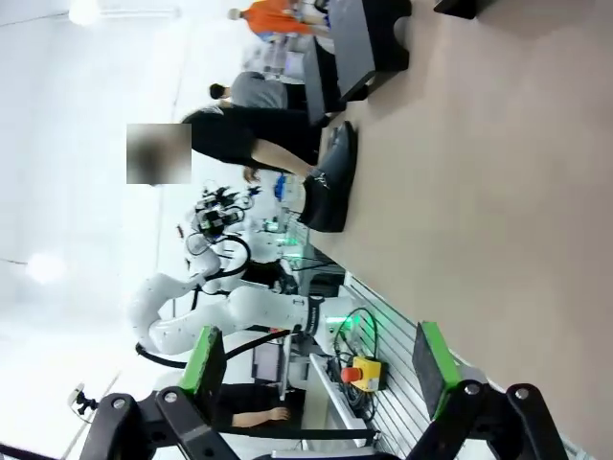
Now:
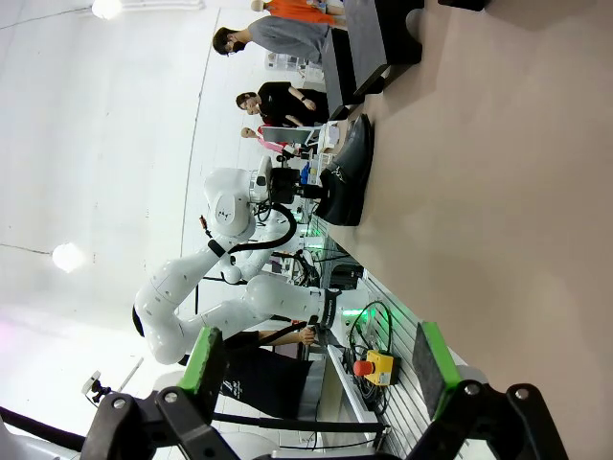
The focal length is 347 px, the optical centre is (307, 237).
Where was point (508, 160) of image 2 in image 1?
[503, 164]
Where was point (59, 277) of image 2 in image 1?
[35, 289]
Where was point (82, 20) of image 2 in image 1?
[59, 26]
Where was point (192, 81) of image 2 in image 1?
[167, 90]
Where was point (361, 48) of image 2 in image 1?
[347, 55]
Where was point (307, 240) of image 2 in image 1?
[285, 249]
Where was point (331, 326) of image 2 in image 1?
[315, 334]
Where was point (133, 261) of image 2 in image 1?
[108, 272]
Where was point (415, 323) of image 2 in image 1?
[404, 326]
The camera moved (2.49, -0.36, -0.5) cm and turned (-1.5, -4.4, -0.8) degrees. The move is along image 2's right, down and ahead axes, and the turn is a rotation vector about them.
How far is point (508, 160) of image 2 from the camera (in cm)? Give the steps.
Same point in image 1: (503, 164)
Lens distortion: too large to triangulate
Estimated depth ≈ 28.1 cm
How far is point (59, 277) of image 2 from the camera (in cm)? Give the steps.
Same point in image 1: (35, 289)
Lens distortion: too large to triangulate
Estimated depth ≈ 427.2 cm
